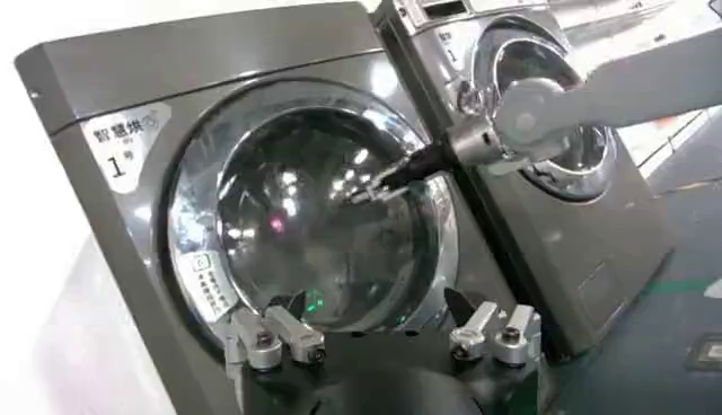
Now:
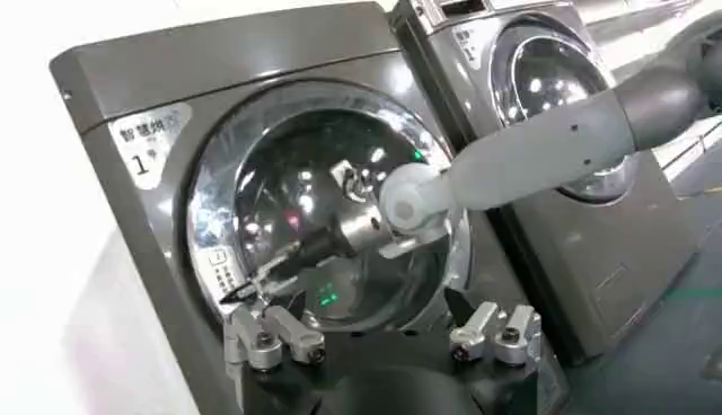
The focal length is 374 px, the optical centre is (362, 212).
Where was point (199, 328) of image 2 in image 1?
[181, 338]
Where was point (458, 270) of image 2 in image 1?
[446, 271]
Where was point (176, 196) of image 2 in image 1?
[155, 200]
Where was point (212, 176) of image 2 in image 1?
[193, 179]
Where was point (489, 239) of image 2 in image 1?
[476, 240]
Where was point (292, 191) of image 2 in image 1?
[275, 194]
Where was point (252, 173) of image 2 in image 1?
[234, 175]
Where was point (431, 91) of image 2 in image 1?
[415, 92]
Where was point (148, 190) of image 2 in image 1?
[125, 193]
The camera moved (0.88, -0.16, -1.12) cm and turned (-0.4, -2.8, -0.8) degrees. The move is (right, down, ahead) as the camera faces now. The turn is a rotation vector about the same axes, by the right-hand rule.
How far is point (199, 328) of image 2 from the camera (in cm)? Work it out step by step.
Same point in image 1: (181, 338)
Lens distortion: small
With the camera's turn undone = (181, 338) rotated by (0.4, 2.8, 0.8) degrees = (202, 330)
Shift in x = 202 − 199 = 3 px, too small to triangulate
Depth by eye ≈ 55.7 cm
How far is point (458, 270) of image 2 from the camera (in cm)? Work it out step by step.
Same point in image 1: (446, 271)
Lens distortion: small
With the camera's turn undone = (446, 271) rotated by (0.4, 2.8, 0.8) degrees = (464, 270)
Shift in x = 464 − 458 = 6 px, too small to triangulate
Depth by eye ≈ 71.1 cm
